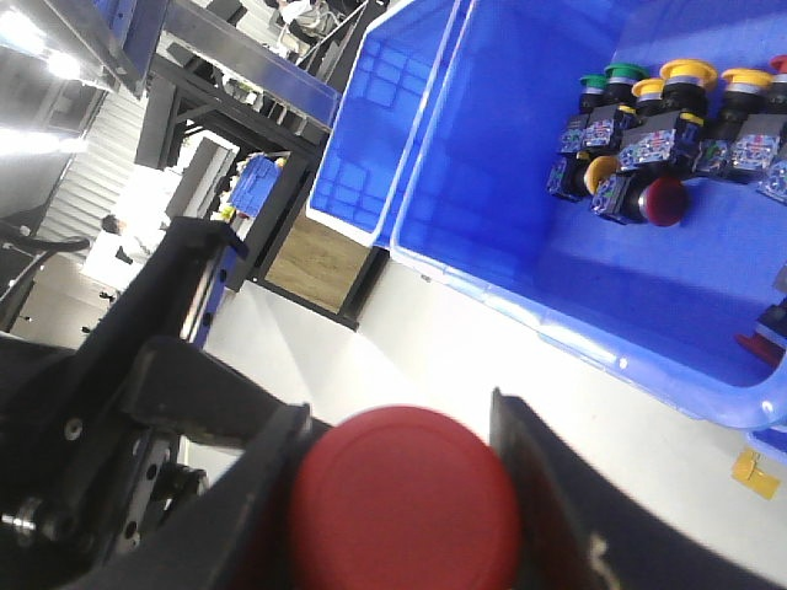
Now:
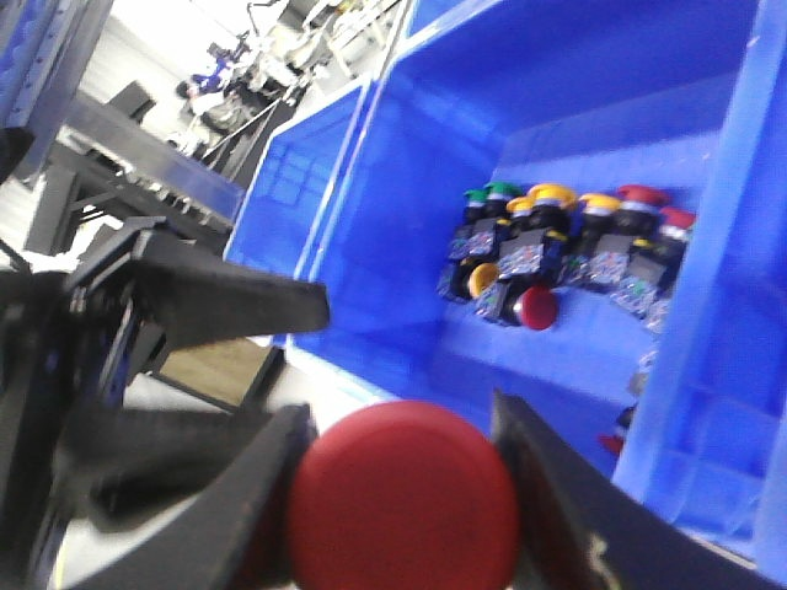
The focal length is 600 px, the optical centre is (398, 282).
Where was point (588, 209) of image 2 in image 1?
[732, 86]
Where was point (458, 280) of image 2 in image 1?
[570, 176]
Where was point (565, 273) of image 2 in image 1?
[700, 161]
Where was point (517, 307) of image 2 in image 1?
[640, 202]
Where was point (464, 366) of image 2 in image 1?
[575, 267]
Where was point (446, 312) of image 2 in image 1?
[557, 210]
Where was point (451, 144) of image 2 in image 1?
[567, 23]
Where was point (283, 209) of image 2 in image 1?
[379, 111]
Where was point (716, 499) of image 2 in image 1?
out of view
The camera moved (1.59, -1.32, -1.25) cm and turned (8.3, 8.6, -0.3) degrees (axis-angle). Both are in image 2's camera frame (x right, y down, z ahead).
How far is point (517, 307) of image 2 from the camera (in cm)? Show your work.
Match in image 1: (640, 202)
Lens distortion: small
With the camera's turn undone = (640, 202) rotated by (-8.3, -8.6, 0.3) degrees = (539, 292)
Parallax in x = 539 - 517 = 22 px
Pixels from centre = 539 - 398 = 141 px
Depth = (focal length * move right - pixels from centre * move ahead) / parallax = (600 * 1.59 - 141 * (-1.25)) / 22 = (954 - (-176.25)) / 22 = 1130.25 / 22 = 51.4 cm
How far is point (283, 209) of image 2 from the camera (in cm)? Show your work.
Match in image 1: (379, 111)
Lens distortion: small
With the camera's turn undone = (379, 111) rotated by (-8.3, -8.6, 0.3) degrees = (290, 200)
Parallax in y = 200 - 209 = -9 px, too small to triangulate
Depth by eye ~ 102.6 cm
